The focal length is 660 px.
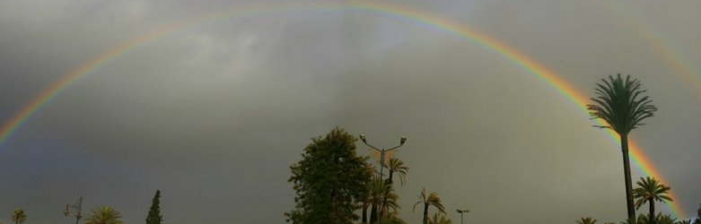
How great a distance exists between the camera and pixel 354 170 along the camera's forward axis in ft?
202

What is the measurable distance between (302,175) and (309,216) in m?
5.43

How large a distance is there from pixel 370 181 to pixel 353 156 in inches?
135

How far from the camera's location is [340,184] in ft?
197

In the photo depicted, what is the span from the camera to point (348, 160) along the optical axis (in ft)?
204

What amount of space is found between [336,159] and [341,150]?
3.20 ft

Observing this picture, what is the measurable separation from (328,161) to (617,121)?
3357cm

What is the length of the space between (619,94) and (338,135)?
1286 inches

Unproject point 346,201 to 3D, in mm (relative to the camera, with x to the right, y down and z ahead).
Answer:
(-351, 8235, 60930)

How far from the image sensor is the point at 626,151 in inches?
2827

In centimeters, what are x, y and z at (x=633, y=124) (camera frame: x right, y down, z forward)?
(3051, 141, 7237)

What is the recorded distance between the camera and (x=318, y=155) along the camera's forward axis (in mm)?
61158

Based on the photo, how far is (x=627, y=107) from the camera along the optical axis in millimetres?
72015

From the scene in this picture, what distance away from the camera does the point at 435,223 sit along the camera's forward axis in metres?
71.0

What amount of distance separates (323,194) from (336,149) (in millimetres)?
4697

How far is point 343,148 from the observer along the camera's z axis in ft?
202

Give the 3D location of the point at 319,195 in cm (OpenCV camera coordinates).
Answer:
(-283, 752, 5916)

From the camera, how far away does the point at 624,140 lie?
7248 cm
